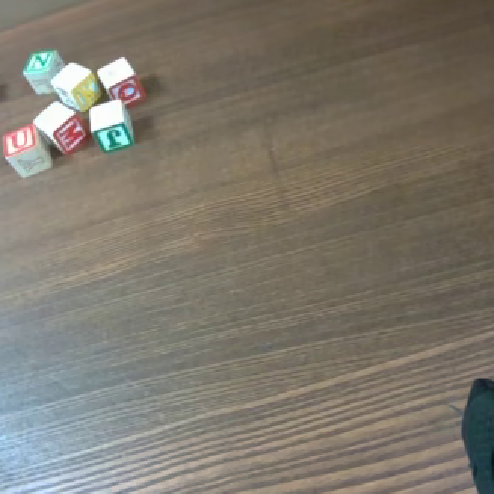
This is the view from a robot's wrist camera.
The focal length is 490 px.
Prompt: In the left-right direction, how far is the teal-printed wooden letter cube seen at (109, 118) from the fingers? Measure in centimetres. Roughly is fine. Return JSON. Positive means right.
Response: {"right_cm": -11}

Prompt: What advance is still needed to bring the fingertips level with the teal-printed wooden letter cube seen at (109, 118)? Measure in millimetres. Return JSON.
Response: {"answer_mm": 352}

